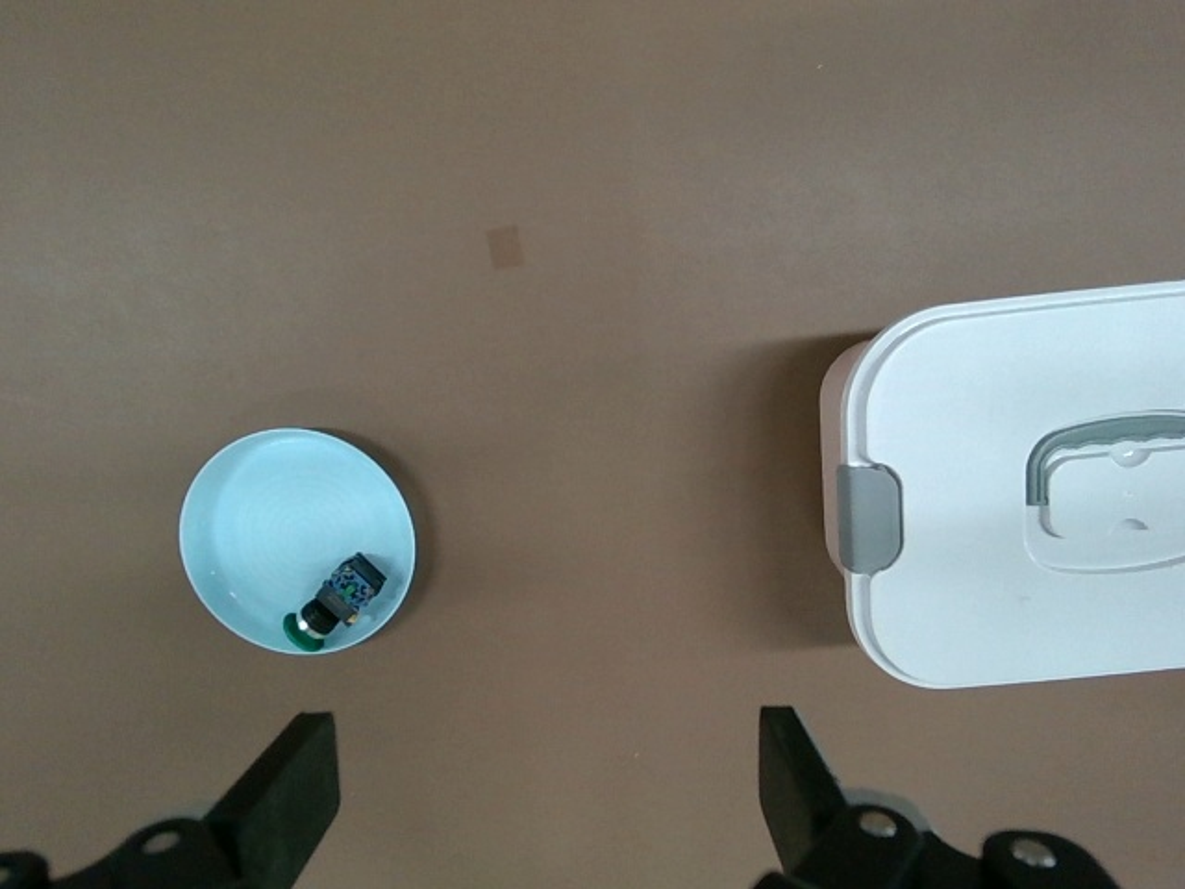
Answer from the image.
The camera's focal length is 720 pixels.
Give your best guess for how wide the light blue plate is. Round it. The light blue plate is roughly 0.19 meters across.
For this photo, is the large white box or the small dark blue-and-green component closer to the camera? Between the large white box and the small dark blue-and-green component, the one closer to the camera is the large white box.
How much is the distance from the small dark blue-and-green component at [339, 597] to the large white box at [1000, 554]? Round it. The real-world distance between the small dark blue-and-green component and the large white box is approximately 0.46 meters.
